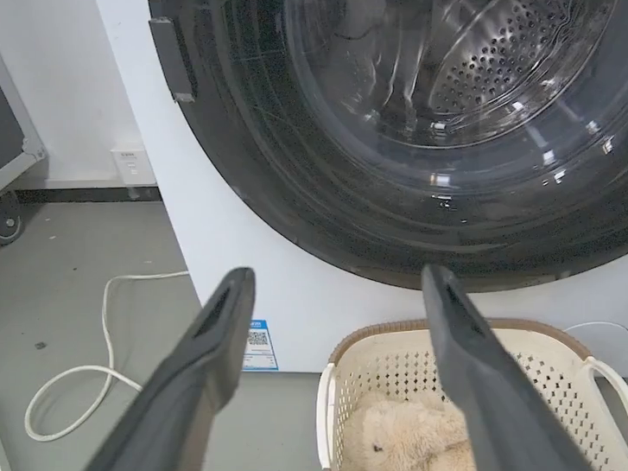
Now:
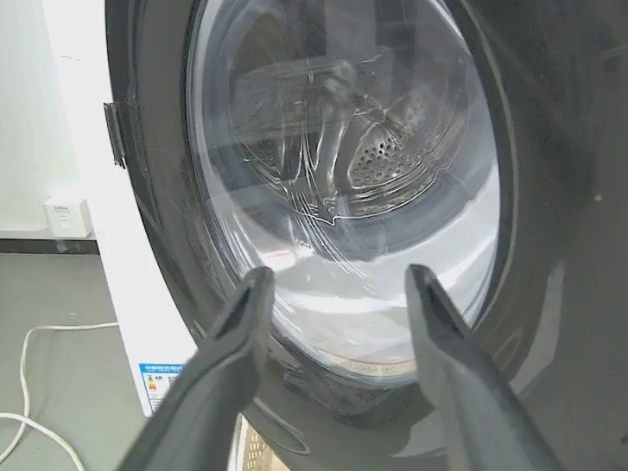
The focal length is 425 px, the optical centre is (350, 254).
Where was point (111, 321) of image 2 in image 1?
[183, 269]
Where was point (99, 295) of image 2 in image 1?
[170, 243]
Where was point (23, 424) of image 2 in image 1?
[109, 376]
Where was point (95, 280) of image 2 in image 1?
[164, 227]
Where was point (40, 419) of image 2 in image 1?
[124, 370]
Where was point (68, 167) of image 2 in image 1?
[129, 111]
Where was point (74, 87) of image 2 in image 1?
[113, 2]
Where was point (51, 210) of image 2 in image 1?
[118, 157]
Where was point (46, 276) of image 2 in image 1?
[120, 225]
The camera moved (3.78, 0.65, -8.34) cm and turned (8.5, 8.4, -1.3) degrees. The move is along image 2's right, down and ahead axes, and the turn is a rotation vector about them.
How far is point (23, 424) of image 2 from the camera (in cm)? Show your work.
Same point in image 1: (109, 376)
Lens distortion: too large to triangulate
Depth by eye ≈ 65.8 cm
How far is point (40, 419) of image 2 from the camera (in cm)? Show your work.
Same point in image 1: (124, 370)
Lens distortion: too large to triangulate
Depth by eye ≈ 67.1 cm
